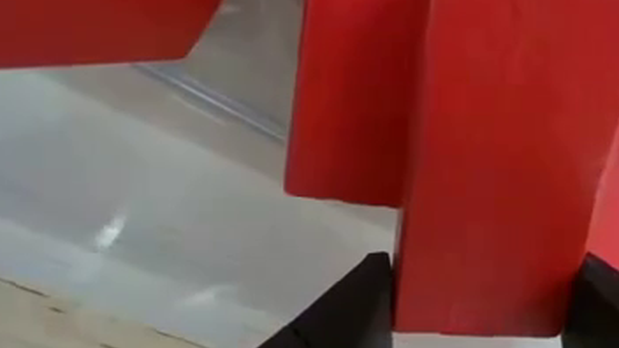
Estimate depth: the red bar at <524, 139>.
8 cm.
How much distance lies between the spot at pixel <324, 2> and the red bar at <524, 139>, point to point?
4 cm.
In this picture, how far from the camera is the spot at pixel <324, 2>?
9 cm.
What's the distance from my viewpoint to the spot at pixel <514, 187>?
8 cm.
